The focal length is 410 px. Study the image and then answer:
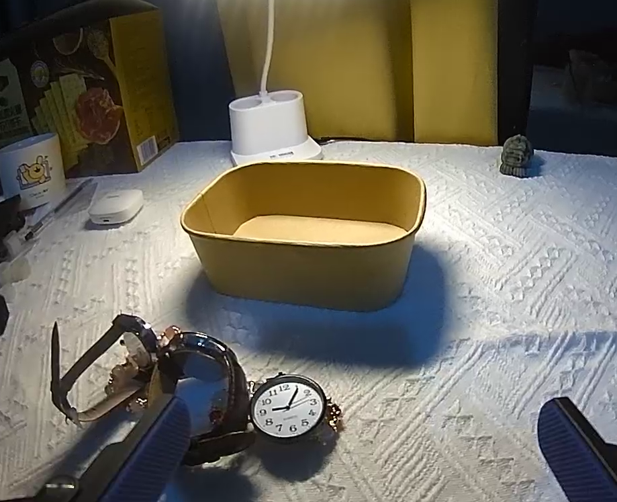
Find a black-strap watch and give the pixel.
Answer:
(86,371)

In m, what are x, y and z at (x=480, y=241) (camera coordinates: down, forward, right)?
(-0.009, 0.310, 0.137)

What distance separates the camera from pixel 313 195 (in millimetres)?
344

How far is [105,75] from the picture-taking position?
439 millimetres

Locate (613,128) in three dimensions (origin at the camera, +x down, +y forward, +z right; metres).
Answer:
(-0.185, 0.444, 0.423)

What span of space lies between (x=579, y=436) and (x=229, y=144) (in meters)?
0.551

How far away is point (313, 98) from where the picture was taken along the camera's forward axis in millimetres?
509

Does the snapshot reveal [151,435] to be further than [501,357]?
No

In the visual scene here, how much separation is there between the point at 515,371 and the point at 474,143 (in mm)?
362

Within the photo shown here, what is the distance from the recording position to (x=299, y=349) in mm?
242

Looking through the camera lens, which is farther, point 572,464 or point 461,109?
point 461,109

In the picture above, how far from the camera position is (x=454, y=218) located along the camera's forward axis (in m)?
0.344

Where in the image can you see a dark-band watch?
[210,365]

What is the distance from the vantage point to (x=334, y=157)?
1.592ft

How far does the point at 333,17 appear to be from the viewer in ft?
1.448

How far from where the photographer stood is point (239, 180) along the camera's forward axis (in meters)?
0.343

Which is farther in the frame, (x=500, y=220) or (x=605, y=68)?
(x=605, y=68)

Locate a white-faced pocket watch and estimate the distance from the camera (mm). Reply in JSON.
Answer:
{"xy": [287, 407], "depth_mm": 192}

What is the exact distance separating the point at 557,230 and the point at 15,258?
53.8 centimetres

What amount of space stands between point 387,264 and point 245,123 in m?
0.303
